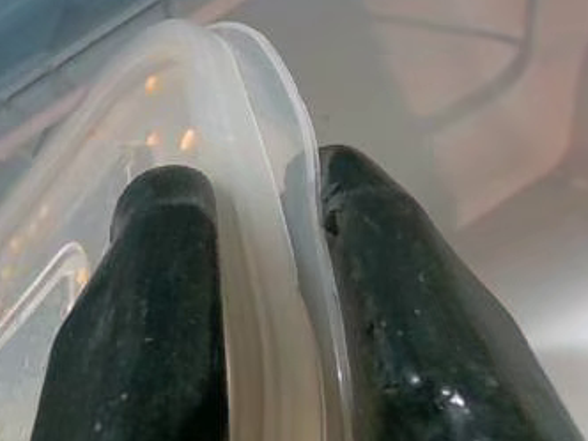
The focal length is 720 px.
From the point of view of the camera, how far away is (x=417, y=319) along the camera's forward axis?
6.6cm

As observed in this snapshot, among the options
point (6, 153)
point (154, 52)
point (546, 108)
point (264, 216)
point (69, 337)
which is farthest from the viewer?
point (546, 108)

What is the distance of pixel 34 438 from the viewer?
61mm

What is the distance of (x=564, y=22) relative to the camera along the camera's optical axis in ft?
0.850

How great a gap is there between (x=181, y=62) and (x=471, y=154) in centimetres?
24.2

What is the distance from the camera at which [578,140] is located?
30.8cm

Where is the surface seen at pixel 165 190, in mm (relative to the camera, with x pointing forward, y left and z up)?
(78, 14, 3)

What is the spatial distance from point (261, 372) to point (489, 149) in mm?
295

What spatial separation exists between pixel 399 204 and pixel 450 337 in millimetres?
18

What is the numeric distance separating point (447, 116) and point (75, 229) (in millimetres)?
224

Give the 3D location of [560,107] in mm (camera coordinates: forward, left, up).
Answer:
(304, -108, 47)

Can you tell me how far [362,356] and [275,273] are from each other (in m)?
0.018

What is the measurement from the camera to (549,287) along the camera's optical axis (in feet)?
1.121

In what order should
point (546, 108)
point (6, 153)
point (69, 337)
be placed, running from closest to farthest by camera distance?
1. point (69, 337)
2. point (6, 153)
3. point (546, 108)

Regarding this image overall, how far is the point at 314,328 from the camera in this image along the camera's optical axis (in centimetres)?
7.8

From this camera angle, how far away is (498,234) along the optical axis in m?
0.366

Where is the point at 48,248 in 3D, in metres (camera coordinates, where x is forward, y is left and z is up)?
(0.164, 0.058, -0.007)

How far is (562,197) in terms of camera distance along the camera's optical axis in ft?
1.126

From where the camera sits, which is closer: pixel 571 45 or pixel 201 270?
pixel 201 270

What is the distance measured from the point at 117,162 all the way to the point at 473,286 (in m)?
0.102

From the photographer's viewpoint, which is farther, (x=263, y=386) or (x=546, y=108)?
(x=546, y=108)

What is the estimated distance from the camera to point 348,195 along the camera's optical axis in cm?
8.1

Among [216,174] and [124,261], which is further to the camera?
[216,174]
